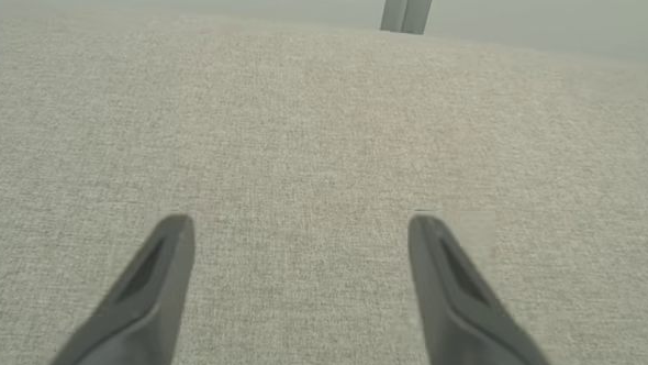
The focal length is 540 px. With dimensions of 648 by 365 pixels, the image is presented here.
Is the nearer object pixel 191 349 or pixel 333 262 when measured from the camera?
pixel 191 349

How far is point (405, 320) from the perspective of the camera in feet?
0.700

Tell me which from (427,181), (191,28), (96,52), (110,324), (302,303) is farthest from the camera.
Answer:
(191,28)

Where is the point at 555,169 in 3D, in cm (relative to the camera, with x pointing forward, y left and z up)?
(30.8, -12.9, 0.7)

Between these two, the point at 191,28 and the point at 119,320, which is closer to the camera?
the point at 119,320

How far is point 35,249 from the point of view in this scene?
21.2cm

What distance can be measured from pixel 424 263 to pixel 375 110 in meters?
0.248

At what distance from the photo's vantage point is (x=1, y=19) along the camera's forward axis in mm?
401

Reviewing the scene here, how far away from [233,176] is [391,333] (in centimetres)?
11.0

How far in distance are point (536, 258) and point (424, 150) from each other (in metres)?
0.088

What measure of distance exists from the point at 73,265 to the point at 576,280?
0.709 feet

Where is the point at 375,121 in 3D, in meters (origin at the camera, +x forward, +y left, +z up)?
(0.324, -0.031, 0.037)

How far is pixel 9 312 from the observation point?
0.189 metres

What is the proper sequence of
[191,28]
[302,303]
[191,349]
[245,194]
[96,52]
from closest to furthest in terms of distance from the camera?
[191,349]
[302,303]
[245,194]
[96,52]
[191,28]

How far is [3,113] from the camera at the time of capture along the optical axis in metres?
0.284

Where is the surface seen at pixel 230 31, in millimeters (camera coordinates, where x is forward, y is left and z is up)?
(423, 74, 120)

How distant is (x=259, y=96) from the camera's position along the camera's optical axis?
1.086ft

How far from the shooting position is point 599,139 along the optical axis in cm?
34.5

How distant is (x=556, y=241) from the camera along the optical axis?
0.855 feet

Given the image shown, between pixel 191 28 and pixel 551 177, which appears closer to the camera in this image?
pixel 551 177

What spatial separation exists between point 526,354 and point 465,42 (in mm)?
445

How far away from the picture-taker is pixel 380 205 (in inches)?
10.37

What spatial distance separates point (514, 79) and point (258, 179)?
239 mm
